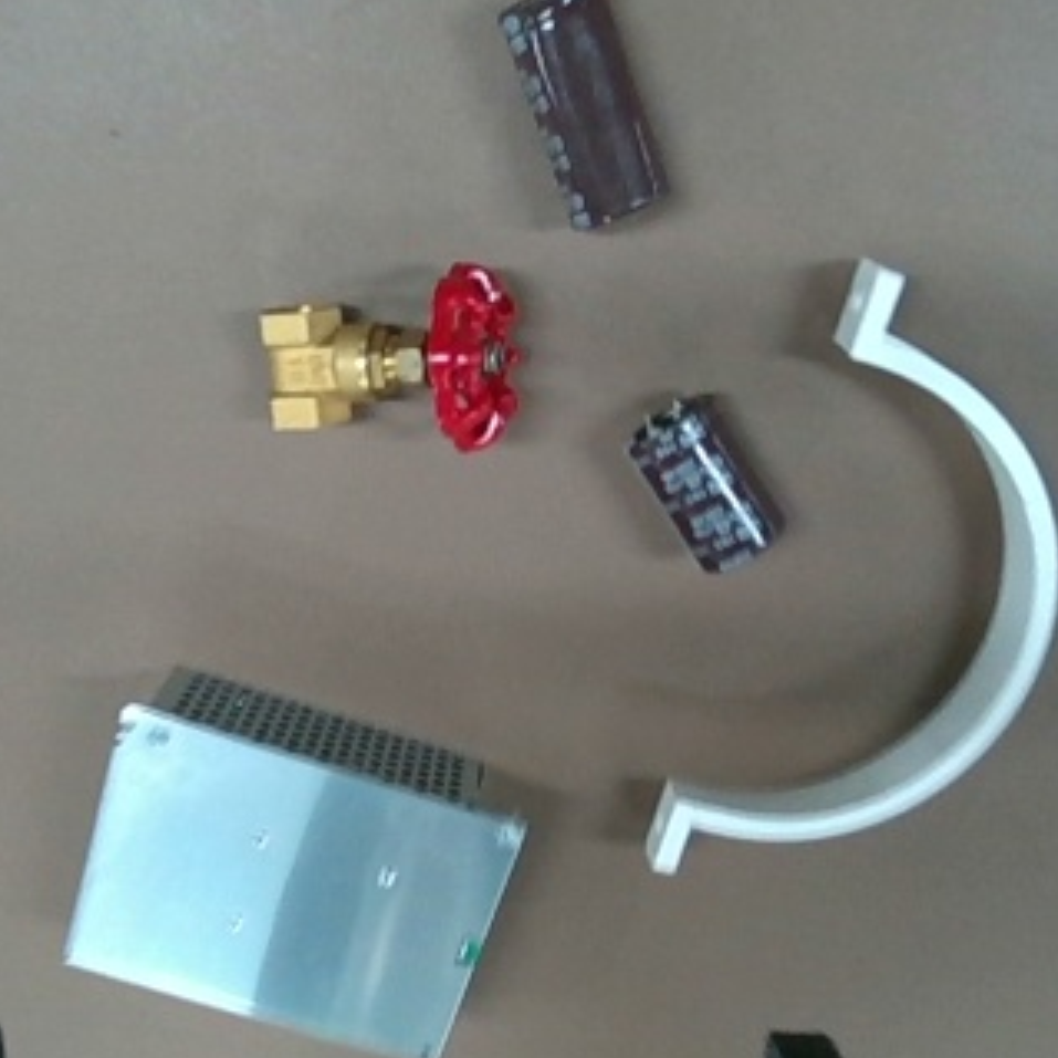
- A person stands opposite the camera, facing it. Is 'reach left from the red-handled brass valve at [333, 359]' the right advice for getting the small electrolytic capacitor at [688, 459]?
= yes
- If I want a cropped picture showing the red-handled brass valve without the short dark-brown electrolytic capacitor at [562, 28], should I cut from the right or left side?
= right
